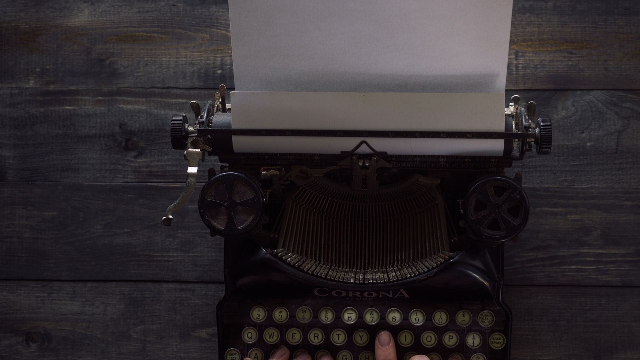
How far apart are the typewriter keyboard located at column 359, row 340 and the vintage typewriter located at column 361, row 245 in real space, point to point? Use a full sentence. Taking depth into account, the typewriter keyboard located at column 359, row 340 and the vintage typewriter located at column 361, row 245 are 0.079 metres apart.
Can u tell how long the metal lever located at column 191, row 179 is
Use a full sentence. The maximum extent of the metal lever located at column 191, row 179 is roughly 0.071 metres.
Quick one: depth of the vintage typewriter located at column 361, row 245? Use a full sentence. From the viewpoint of this photo, the vintage typewriter located at column 361, row 245 is 0.545 metres away.
